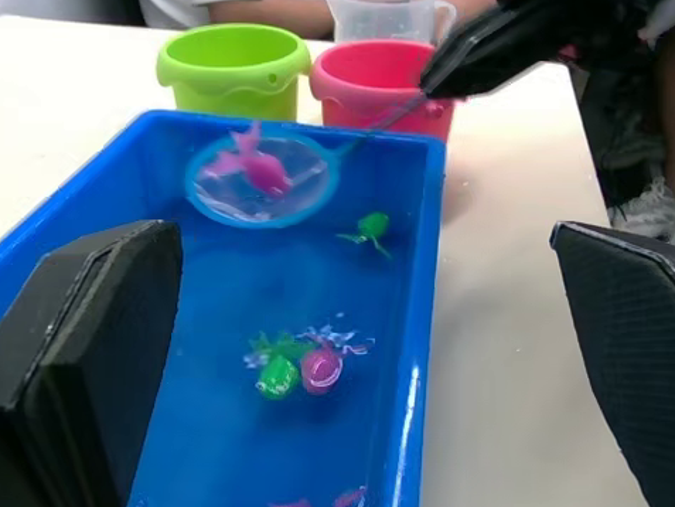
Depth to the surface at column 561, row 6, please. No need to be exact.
~24 cm
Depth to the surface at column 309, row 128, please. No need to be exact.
~32 cm
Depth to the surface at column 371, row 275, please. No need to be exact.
~33 cm
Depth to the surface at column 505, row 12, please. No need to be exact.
~25 cm
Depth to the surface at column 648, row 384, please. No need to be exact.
~7 cm
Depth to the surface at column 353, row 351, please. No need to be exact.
~28 cm
